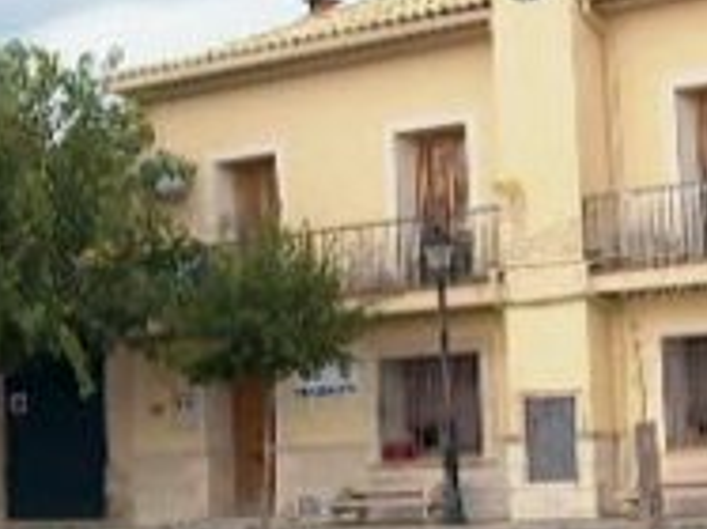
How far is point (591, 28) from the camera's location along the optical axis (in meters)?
30.3

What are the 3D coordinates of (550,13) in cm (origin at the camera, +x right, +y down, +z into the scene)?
(239, -307, 3005)

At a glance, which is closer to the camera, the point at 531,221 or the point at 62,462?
the point at 531,221

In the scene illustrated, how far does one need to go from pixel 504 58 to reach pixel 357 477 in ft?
19.5

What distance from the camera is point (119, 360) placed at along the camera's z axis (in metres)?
34.9

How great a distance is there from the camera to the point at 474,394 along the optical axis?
104ft

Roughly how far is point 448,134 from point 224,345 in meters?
4.20

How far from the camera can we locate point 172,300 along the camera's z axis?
3146cm

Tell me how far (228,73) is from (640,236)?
22.5 ft

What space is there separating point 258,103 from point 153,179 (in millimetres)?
1822

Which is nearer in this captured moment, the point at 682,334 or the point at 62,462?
the point at 682,334

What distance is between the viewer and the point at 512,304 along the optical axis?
30.5 metres

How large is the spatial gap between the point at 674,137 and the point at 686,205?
0.85 m

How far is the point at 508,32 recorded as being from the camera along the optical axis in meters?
30.4

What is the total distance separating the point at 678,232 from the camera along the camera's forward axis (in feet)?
97.3

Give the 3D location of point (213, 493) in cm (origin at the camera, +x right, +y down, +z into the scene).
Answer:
(-192, 314, 3368)

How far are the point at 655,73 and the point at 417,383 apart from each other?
17.4 feet

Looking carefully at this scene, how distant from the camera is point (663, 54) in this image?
1182 inches

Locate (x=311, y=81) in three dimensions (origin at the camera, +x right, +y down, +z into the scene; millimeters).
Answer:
(-565, -2486, 33174)

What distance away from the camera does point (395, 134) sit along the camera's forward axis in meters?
32.2
